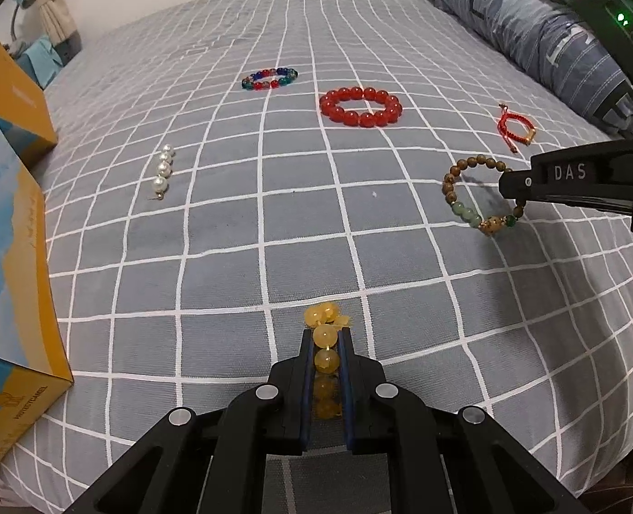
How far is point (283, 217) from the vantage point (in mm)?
167

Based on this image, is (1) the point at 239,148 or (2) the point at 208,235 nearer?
(2) the point at 208,235

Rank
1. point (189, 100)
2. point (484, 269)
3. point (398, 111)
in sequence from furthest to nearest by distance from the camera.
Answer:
1. point (189, 100)
2. point (398, 111)
3. point (484, 269)

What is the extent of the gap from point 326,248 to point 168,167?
5.51 inches

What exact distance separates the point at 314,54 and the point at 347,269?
377 mm

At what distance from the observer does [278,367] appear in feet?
0.295

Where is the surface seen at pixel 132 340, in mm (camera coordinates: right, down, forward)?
(-104, 45, 129)

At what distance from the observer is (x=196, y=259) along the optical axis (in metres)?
0.154

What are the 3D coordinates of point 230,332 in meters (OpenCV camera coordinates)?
(-0.043, 0.037, 0.132)

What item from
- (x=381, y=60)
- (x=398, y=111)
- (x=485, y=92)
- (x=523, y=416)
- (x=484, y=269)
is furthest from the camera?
(x=381, y=60)

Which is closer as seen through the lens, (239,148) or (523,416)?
(523,416)

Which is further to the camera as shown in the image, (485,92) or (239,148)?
(485,92)

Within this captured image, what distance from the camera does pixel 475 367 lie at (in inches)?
4.70

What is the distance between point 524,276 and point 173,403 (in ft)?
0.720

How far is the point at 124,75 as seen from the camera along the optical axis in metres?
0.400

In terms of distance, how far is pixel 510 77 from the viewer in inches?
14.72

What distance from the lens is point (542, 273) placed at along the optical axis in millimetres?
149

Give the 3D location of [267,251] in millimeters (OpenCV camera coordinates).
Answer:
(-28, -3, 156)

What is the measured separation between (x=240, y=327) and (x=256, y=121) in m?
0.181

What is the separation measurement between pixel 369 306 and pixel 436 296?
0.038 metres

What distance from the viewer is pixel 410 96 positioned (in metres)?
0.260

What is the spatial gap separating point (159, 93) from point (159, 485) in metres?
0.422

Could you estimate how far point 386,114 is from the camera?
22.5cm
